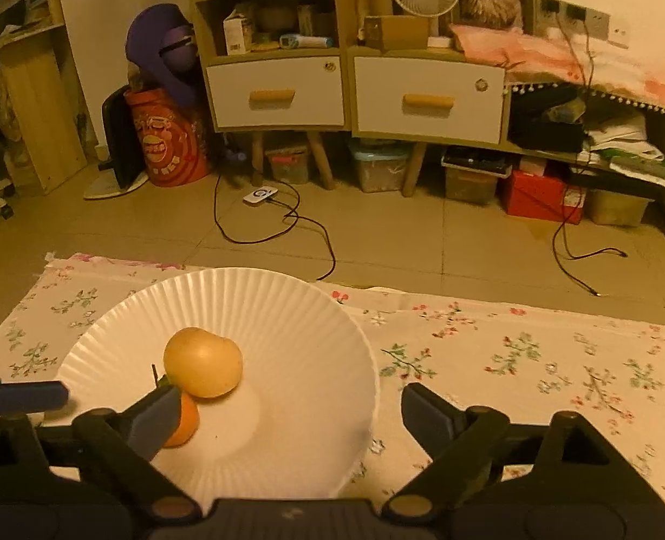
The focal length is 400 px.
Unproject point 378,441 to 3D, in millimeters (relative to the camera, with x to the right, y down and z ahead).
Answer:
(30, 104, 231)

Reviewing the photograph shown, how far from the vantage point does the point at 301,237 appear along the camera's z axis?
0.99 m

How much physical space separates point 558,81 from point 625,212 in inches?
17.76

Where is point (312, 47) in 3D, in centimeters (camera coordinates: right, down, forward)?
(-3.7, -56.2, 90.7)

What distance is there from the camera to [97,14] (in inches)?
44.39

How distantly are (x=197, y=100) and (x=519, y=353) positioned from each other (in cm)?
120.2

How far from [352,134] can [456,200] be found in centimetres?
34.2

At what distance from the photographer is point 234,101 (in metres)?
1.01

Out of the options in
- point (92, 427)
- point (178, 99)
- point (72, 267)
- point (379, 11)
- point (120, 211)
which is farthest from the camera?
point (120, 211)

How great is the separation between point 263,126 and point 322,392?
3.136 ft

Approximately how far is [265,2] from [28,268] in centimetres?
106.9

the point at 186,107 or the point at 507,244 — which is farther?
the point at 186,107

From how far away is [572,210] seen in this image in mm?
965

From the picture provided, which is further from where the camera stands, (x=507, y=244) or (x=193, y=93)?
(x=193, y=93)

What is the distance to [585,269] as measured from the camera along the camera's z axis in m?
0.85

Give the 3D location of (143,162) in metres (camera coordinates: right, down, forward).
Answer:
(-0.678, -0.407, 1.323)

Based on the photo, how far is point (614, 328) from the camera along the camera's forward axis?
0.942 feet

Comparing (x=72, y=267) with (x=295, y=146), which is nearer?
(x=72, y=267)

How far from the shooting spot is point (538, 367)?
10.43 inches

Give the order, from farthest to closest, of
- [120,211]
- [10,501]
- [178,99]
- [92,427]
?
[120,211] > [178,99] > [92,427] > [10,501]

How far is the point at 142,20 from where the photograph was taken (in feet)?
2.97

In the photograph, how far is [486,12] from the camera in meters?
0.92

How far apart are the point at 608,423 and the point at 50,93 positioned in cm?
197.5
